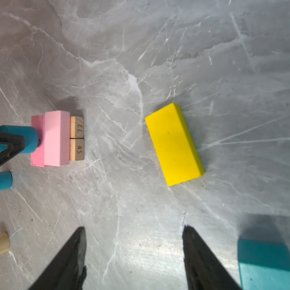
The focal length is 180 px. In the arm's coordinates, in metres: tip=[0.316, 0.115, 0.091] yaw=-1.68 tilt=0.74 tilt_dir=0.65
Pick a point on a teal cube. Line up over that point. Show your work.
Teal cube: pixel (268, 267)
Going straight down, the gripper lands at: (179, 196)
Error right in the picture ≈ 0.061 m
Error up in the picture ≈ -0.023 m
Picture right, in the arm's axes = (cos(yaw), sin(yaw)) = (cos(-1.68), sin(-1.68)) = (-0.109, -0.994)
Picture up, in the arm's axes = (-sin(yaw), cos(yaw)) = (0.994, -0.109)
Move = error right × picture right + error up × picture up = 0.061 × (-0.109, -0.994) + (-0.023) × (0.994, -0.109) = (-0.030, -0.058) m
Target = tip + move = (0.316, 0.115) + (-0.030, -0.058) = (0.286, 0.057) m
Length of the move = √((-0.030)² + (-0.058)²) = 0.065 m
Already lined up (within 0.02 m)? 0.065 ≥ 0.02, so no
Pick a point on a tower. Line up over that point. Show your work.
Tower: pixel (53, 138)
Going straight down, the gripper lands at: (179, 196)
Error right in the picture ≈ -0.138 m
Error up in the picture ≈ 0.051 m
Picture right, in the arm's axes = (cos(yaw), sin(yaw)) = (cos(-1.68), sin(-1.68)) = (-0.109, -0.994)
Picture up, in the arm's axes = (-sin(yaw), cos(yaw)) = (0.994, -0.109)
Move = error right × picture right + error up × picture up = -0.138 × (-0.109, -0.994) + 0.051 × (0.994, -0.109) = (0.066, 0.132) m
Target = tip + move = (0.316, 0.115) + (0.066, 0.132) = (0.382, 0.247) m
Length of the move = √(0.066² + 0.132²) = 0.148 m
Already lined up (within 0.02 m)? 0.148 ≥ 0.02, so no
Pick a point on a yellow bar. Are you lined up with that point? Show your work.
Yellow bar: pixel (174, 143)
Going straight down, the gripper lands at: (179, 196)
Error right in the picture ≈ 0.001 m
Error up in the picture ≈ 0.045 m
Picture right, in the arm's axes = (cos(yaw), sin(yaw)) = (cos(-1.68), sin(-1.68)) = (-0.109, -0.994)
Picture up, in the arm's axes = (-sin(yaw), cos(yaw)) = (0.994, -0.109)
Move = error right × picture right + error up × picture up = 0.001 × (-0.109, -0.994) + 0.045 × (0.994, -0.109) = (0.045, -0.006) m
Target = tip + move = (0.316, 0.115) + (0.045, -0.006) = (0.361, 0.109) m
Length of the move = √(0.045² + (-0.006)²) = 0.045 m
Lined up (within 0.02 m)? 0.045 ≥ 0.02, so no
